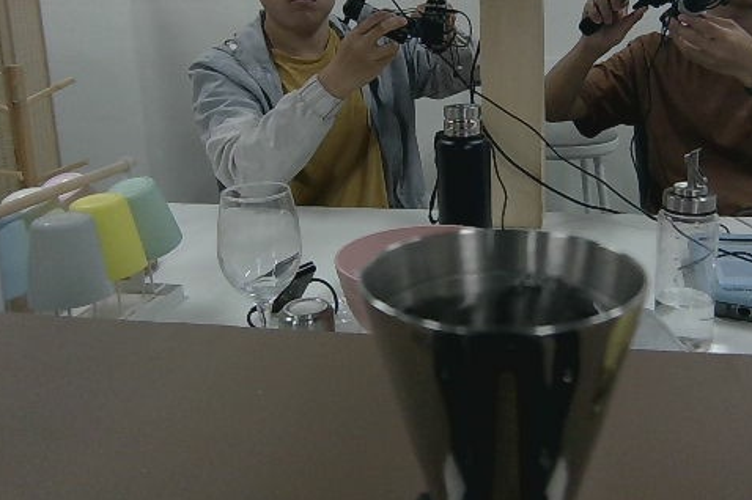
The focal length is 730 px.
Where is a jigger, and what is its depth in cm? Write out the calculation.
Pixel: (502, 351)
Edges: (389, 372), (617, 372)
Size in the image = 617 - 389 = 228 px
Real size ≈ 4.0 cm
Depth = focal length × real size / size in the image = 730 × 4.0 / 228 = 12.8 cm
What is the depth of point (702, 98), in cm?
146.6
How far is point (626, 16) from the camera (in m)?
1.25
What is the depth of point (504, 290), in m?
0.15
